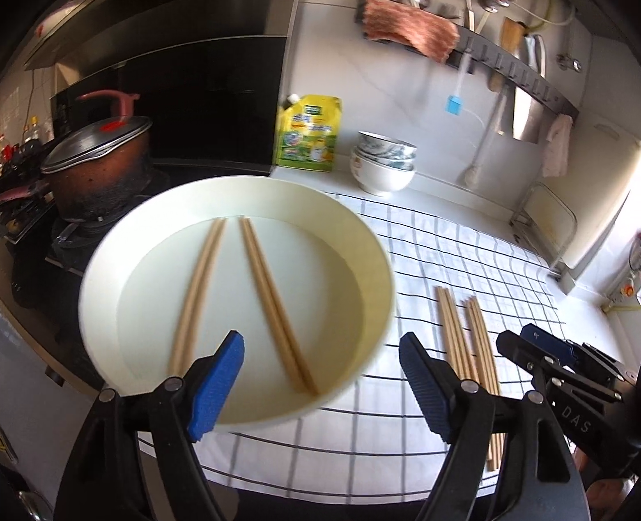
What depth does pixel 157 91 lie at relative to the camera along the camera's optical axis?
386mm

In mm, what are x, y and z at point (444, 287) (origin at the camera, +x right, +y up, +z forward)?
(180, -37, 334)

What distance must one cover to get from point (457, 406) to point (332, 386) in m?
0.14

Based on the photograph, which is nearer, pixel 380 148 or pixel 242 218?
pixel 242 218

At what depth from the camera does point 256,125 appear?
0.45 meters

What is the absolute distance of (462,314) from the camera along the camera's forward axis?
11.88 inches

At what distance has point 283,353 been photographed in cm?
19.9

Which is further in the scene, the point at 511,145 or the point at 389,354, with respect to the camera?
the point at 511,145

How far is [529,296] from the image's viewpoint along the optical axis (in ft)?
1.16

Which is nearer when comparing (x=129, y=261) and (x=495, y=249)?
(x=129, y=261)

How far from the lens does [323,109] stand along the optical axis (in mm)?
486

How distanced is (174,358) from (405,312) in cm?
25.3

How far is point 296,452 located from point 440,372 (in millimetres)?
152

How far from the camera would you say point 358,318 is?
24.3cm

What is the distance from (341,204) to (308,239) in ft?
0.21

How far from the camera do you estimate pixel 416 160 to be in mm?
542

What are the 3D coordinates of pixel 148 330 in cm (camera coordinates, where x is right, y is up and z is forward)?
(-16.1, -6.4, 18.8)

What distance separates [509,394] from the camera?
0.698 feet

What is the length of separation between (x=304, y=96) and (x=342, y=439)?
599 millimetres

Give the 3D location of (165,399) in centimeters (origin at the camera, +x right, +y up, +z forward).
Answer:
(-5.0, -4.4, 6.0)

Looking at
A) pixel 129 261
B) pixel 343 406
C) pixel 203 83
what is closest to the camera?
pixel 343 406

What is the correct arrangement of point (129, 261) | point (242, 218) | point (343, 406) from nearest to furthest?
point (343, 406) → point (129, 261) → point (242, 218)

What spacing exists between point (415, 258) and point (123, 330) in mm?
392
